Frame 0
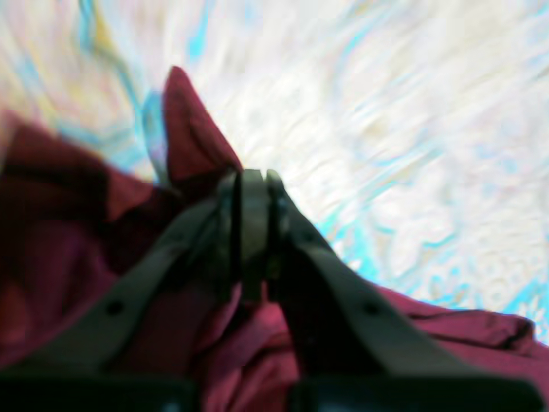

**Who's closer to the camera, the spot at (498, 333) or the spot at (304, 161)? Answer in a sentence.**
I'd say the spot at (304, 161).

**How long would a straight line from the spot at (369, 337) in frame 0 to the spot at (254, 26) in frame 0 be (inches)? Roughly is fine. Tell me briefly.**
Somewhere around 6 inches.

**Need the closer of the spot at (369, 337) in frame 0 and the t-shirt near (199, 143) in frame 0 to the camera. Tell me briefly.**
The spot at (369, 337) in frame 0.

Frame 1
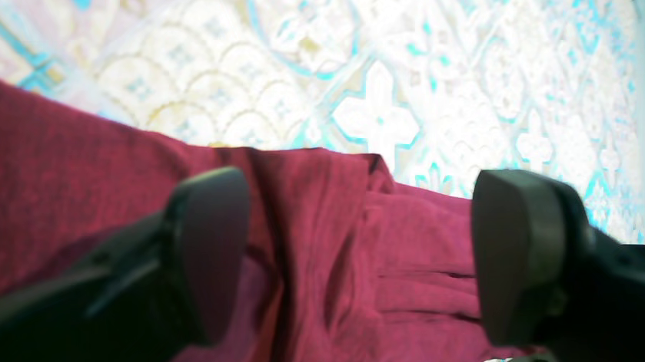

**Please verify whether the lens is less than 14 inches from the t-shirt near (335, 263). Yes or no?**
Yes.

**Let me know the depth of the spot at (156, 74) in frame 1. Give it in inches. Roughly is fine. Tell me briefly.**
Looks like 9 inches.

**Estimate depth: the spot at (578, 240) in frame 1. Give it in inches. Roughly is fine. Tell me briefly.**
3 inches from the camera.

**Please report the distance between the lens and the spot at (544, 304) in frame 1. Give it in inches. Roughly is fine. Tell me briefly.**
Somewhere near 3 inches.

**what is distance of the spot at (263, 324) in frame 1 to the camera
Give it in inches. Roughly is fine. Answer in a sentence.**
It's roughly 9 inches from the lens.

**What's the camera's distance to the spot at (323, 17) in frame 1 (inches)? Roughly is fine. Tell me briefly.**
Somewhere near 12 inches.

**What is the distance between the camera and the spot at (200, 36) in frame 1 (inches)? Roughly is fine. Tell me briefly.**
Looks like 9 inches.

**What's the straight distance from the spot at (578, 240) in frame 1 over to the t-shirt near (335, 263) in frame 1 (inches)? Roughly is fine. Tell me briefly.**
About 7 inches apart.

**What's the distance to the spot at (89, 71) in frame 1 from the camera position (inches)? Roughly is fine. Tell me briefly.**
8 inches, roughly.

